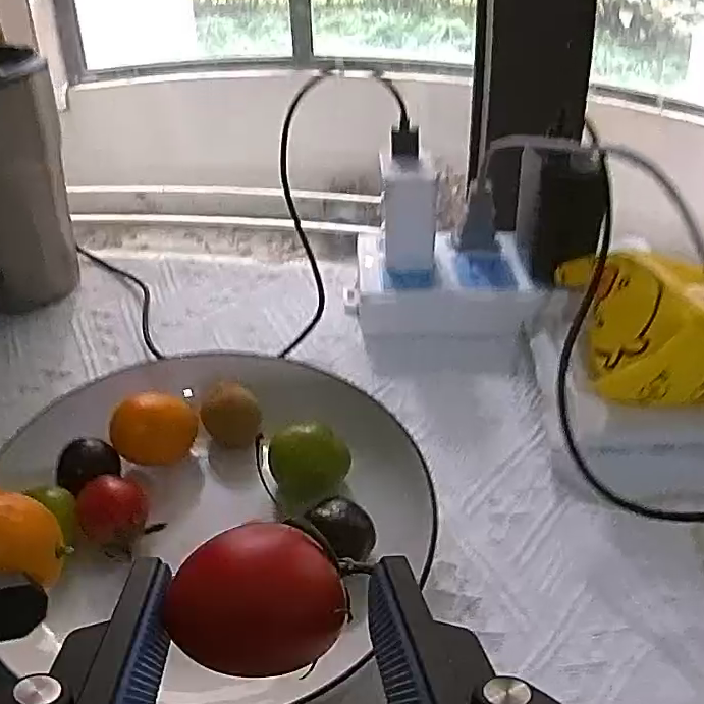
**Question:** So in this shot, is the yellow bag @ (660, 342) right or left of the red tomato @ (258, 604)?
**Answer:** right

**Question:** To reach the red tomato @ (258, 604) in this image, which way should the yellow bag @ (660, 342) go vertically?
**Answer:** down

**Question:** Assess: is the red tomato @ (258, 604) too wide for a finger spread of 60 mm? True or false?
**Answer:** false

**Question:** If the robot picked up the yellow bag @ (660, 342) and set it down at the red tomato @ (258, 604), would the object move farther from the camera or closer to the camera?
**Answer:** closer

